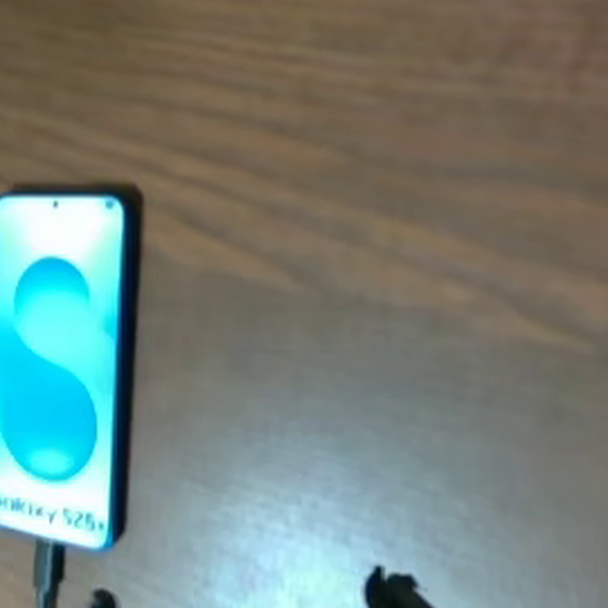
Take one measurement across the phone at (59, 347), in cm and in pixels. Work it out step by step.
Actual size ≈ 15.9 cm
Opposite edges: (50, 539), (67, 188)
Size in the image = √((67 - 50)² + (539 - 188)²) = 351 px
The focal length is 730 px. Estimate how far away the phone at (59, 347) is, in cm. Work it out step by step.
Distance from the camera = focal length × actual size / size in the image = 730 × 15.9 / 351 = 33.1 cm
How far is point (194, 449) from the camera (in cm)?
31.3
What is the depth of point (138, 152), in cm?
31.1
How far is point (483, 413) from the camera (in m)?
0.264
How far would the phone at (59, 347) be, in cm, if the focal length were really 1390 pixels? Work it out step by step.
Distance from the camera = focal length × actual size / size in the image = 1390 × 15.9 / 351 = 63.0 cm
